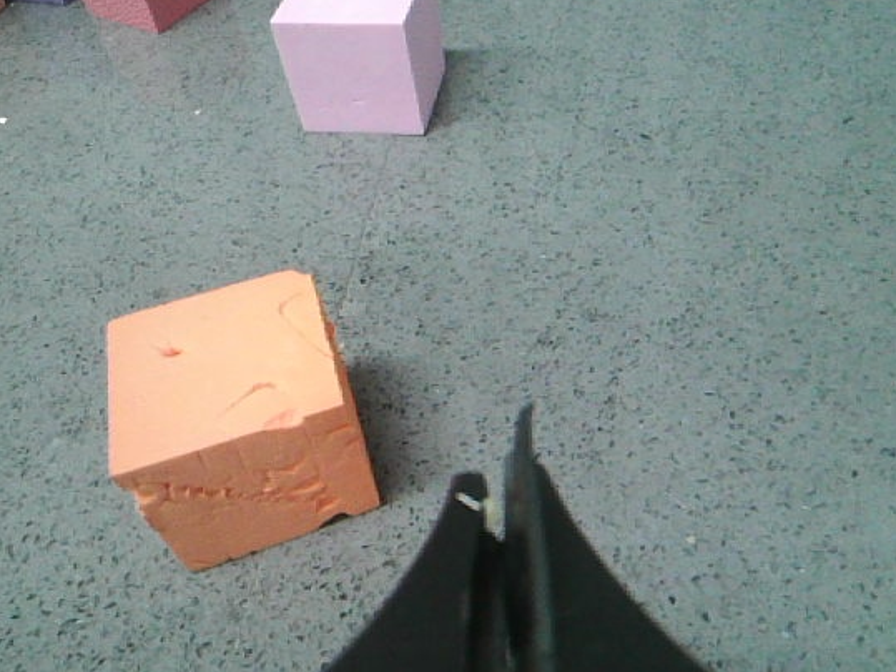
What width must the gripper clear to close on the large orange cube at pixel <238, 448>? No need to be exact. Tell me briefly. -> 6 centimeters, roughly.
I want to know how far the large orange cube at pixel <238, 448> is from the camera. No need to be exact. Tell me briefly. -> 23 centimeters from the camera.
